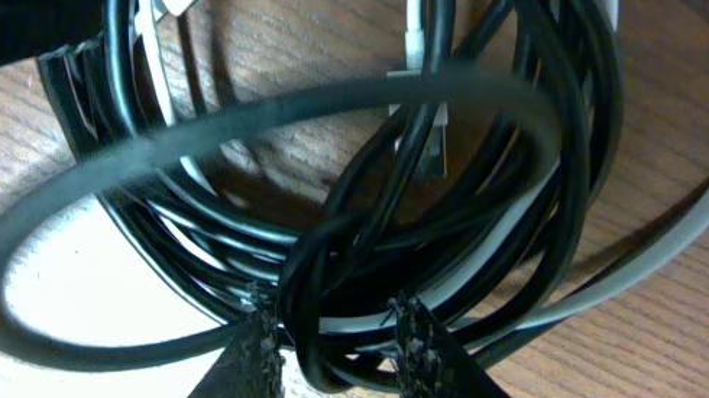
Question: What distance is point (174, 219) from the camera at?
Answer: Roughly 112 millimetres

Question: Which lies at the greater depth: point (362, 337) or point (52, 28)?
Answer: Point (362, 337)

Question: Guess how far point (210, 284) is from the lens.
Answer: Roughly 119 millimetres

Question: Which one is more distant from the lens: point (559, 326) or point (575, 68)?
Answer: Point (559, 326)

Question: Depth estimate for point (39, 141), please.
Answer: Roughly 115 millimetres

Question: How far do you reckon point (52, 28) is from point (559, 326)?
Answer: Roughly 137 millimetres

